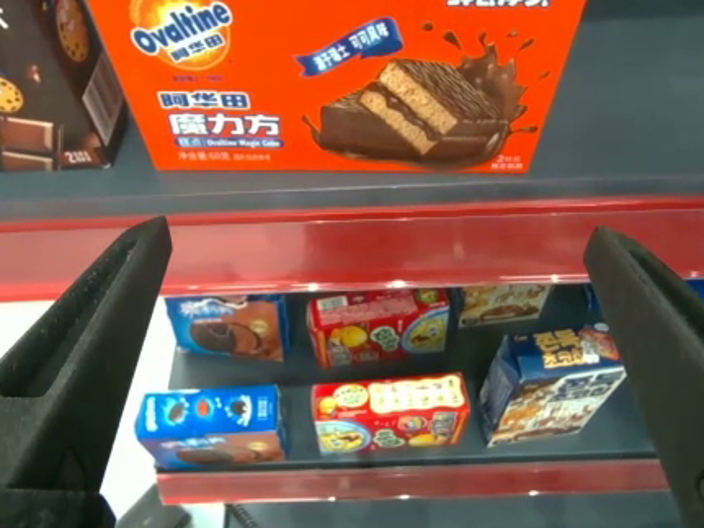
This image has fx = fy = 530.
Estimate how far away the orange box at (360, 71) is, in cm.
19.5
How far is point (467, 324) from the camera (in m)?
0.603
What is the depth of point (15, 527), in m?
0.062
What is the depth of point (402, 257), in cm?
23.1
